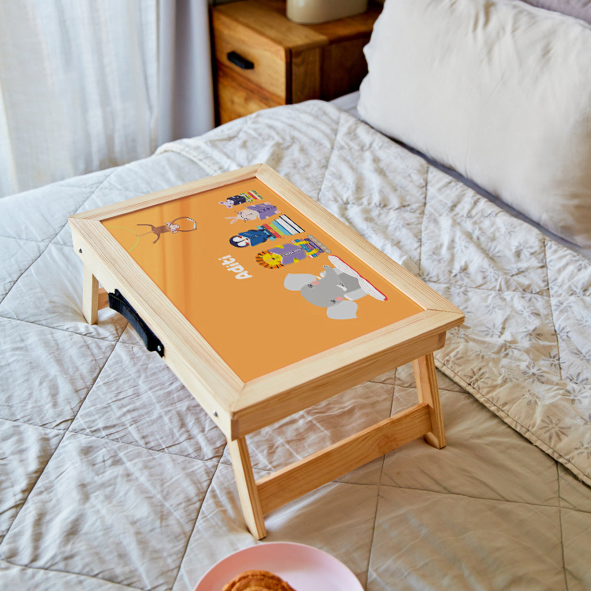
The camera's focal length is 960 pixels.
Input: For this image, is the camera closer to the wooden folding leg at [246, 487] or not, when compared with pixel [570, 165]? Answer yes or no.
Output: yes
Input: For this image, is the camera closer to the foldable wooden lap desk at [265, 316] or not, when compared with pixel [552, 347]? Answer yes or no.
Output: yes
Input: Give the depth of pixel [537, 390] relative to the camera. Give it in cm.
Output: Close to 125.1 centimeters.
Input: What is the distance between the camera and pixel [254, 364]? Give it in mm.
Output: Depth: 1073 millimeters.
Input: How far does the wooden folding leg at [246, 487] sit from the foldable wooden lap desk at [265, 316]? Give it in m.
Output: About 0.201 meters apart.
